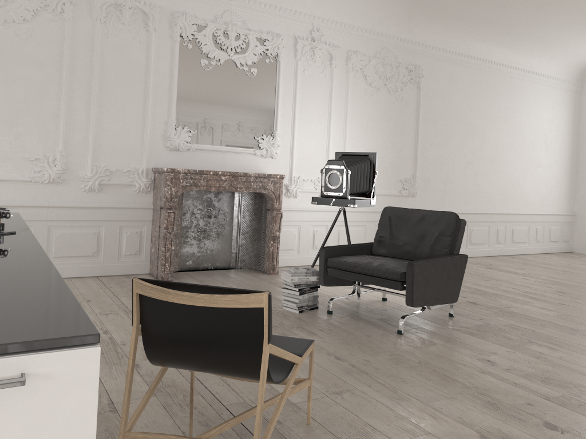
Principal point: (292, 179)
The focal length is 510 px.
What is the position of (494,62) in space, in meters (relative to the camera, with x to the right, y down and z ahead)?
(3.57, -2.07, 8.96)

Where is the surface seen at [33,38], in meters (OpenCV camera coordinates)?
(-2.68, -1.46, 5.23)

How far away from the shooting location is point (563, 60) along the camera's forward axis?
971 cm

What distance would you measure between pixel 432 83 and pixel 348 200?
157 inches

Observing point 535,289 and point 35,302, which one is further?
point 535,289

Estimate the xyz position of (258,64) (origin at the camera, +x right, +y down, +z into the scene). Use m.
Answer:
(-0.45, -1.49, 6.58)

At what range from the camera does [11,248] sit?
1762 mm

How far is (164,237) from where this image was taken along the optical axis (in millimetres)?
5538

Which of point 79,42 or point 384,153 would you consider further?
point 384,153

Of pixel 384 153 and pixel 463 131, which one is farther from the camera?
pixel 463 131

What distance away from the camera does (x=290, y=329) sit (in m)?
3.98

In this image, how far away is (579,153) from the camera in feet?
34.1

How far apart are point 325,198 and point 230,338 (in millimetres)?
3425

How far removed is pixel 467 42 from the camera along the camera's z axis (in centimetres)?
848

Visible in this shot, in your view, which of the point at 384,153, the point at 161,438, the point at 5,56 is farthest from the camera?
the point at 384,153

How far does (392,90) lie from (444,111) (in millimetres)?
1185

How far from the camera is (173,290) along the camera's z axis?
6.02 ft

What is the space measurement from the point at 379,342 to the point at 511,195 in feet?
21.6

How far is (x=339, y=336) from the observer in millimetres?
3856

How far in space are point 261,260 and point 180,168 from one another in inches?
60.6

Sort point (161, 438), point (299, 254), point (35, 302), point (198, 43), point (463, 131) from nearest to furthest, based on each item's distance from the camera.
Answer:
point (35, 302)
point (161, 438)
point (198, 43)
point (299, 254)
point (463, 131)

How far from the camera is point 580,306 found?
536 centimetres

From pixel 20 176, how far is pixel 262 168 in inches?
111
